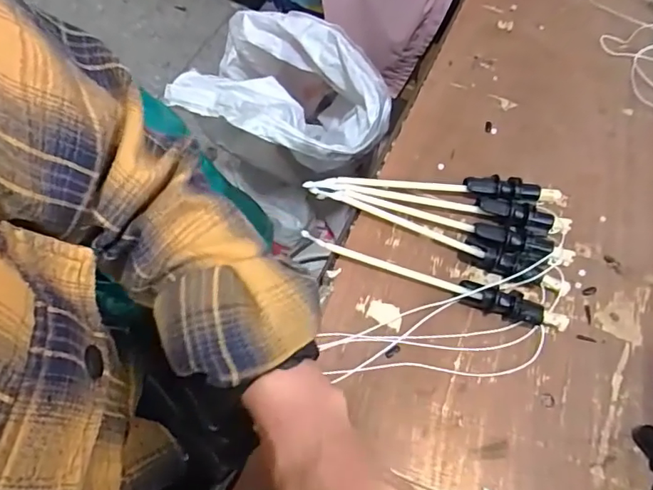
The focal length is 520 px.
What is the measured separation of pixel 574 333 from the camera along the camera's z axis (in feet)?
1.376

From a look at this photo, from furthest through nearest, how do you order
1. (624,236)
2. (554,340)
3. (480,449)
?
(624,236), (554,340), (480,449)

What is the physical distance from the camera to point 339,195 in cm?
44.8

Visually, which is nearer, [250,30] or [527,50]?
[527,50]

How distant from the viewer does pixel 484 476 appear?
1.198 feet

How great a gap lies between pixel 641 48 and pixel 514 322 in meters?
0.386

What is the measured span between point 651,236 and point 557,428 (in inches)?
8.11

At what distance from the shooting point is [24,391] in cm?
19.1

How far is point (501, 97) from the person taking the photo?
53.5 cm

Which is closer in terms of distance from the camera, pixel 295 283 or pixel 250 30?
pixel 295 283

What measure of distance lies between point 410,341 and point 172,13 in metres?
1.473

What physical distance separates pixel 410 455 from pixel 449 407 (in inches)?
1.81

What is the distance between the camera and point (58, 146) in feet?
0.758

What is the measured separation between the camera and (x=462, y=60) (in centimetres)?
55.8

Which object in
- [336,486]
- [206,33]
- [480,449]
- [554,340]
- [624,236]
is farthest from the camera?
[206,33]

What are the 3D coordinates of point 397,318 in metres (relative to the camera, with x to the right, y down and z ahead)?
(0.056, 0.059, 0.413)

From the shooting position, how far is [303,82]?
99.9cm

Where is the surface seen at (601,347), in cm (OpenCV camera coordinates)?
(22.0, 8.2, 41.6)

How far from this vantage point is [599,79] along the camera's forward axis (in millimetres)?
555

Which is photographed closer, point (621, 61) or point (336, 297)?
point (336, 297)

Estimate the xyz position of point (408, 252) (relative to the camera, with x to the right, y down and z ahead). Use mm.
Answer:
(71, 6, 445)

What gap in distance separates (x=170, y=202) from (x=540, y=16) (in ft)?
1.714

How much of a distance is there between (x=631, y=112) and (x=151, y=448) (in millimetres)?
543
